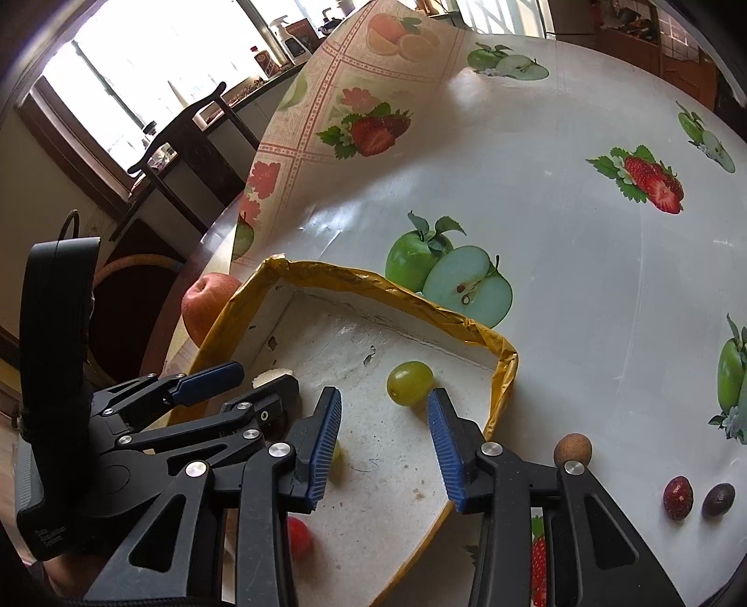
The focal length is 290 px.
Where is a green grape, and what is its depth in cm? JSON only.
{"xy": [410, 377], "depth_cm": 15.3}
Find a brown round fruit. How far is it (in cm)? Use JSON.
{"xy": [573, 449], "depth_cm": 10.7}
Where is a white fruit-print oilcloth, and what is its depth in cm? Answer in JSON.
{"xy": [560, 196], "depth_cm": 15.4}
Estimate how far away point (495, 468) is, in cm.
6.9
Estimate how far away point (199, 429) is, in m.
0.097
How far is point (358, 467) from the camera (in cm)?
15.8
